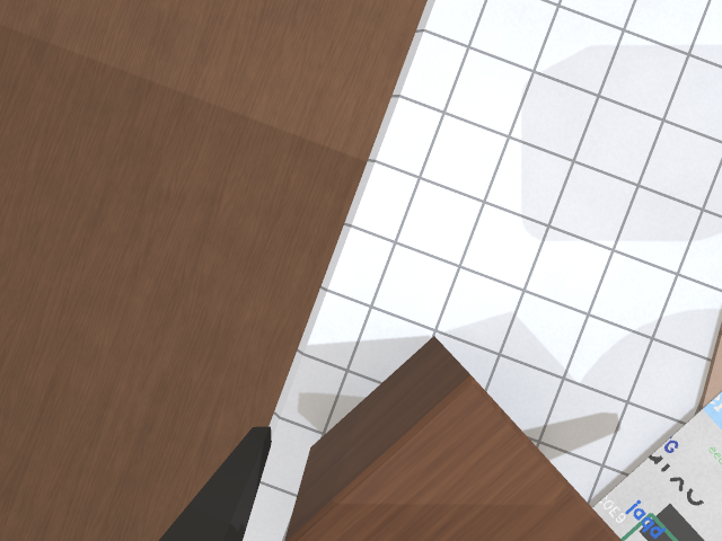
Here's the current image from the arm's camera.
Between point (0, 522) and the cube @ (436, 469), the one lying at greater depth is point (0, 522).
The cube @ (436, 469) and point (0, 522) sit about 1.250 meters from each other.
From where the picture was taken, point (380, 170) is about 0.119 meters away.
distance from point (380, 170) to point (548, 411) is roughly 0.075 meters
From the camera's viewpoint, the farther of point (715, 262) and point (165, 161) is point (165, 161).
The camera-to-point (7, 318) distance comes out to 0.950 meters.
